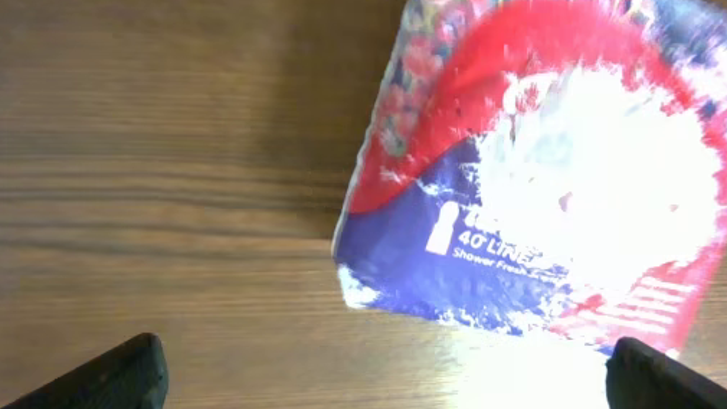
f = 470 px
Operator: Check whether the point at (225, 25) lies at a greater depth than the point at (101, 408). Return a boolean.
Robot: True
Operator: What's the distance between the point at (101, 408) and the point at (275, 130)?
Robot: Roughly 12.0 cm.
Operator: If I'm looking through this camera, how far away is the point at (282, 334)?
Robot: Close to 20.2 cm.
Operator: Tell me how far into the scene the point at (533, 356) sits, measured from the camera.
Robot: That's 22.4 cm.
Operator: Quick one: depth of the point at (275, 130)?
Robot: 18.0 cm or so.
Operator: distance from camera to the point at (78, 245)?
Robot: The point at (78, 245) sits about 18.1 cm away.
